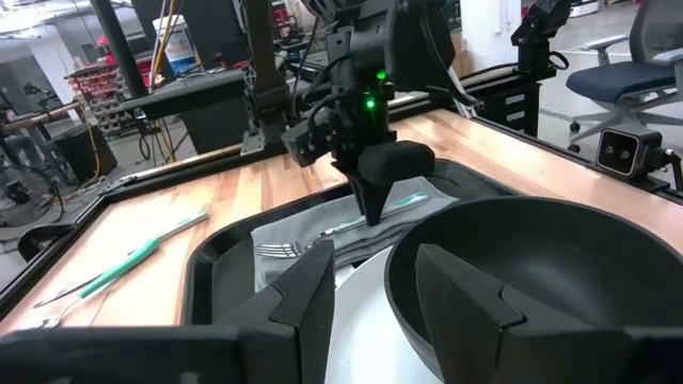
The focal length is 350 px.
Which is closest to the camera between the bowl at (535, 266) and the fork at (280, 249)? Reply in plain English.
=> Looking at the bowl at (535, 266) and the fork at (280, 249), what sits nearer the lens is the bowl.
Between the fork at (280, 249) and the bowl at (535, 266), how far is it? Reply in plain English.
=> The fork at (280, 249) lies at a distance from the bowl at (535, 266) of about 0.250 meters.
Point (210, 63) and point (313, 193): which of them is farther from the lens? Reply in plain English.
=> Of point (210, 63) and point (313, 193), the one with the larger depth is point (210, 63).
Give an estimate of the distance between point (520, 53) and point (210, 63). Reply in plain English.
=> Going straight from point (520, 53) to point (210, 63) covers 1.027 meters.
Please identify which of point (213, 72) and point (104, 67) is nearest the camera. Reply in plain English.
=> For point (213, 72) versus point (104, 67), closer to the camera is point (213, 72).
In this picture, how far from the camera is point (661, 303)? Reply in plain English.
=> Along the camera's viewing axis, point (661, 303) is 0.178 meters out.
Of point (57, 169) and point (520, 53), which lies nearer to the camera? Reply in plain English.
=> Checking point (57, 169) against point (520, 53), the one with less depth is point (520, 53).
